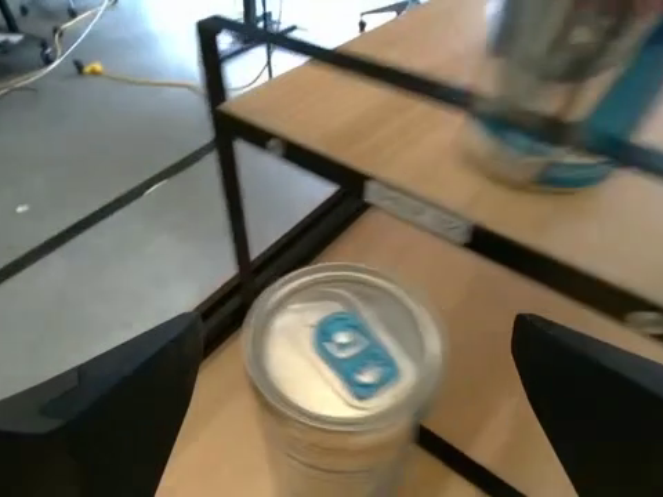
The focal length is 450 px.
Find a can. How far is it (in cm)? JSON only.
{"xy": [344, 349], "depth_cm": 11.6}
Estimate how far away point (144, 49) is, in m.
2.714
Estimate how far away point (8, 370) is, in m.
1.113
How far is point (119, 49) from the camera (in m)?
2.719
